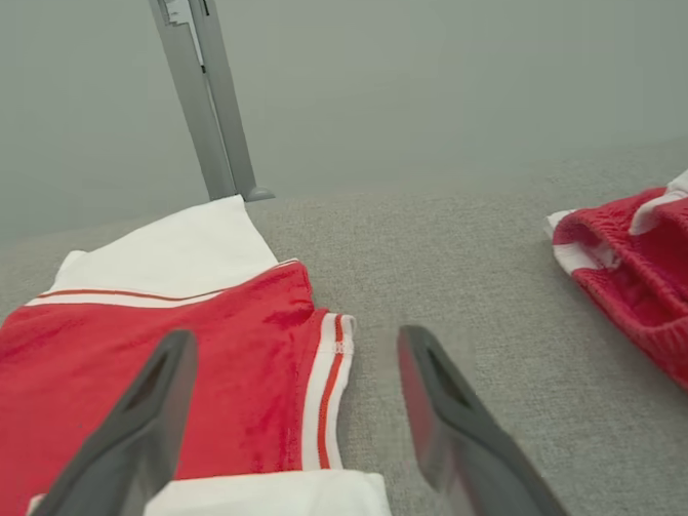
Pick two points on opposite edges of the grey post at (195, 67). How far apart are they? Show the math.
True size ≈ 7.3 cm
Endpoints: (171, 75), (227, 59)
Apparent size = √((227 − 171)² + (75 − 59)²) = 58 px
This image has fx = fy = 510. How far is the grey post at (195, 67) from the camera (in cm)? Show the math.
Depth = focal length × true size ÷ apparent size = 510 × 7.3 ÷ 58 = 64.2 cm
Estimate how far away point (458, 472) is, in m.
0.076
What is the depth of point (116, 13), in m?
0.597
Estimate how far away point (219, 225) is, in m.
0.320
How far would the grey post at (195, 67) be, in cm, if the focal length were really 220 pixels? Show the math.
Depth = focal length × true size ÷ apparent size = 220 × 7.3 ÷ 58 = 27.7 cm
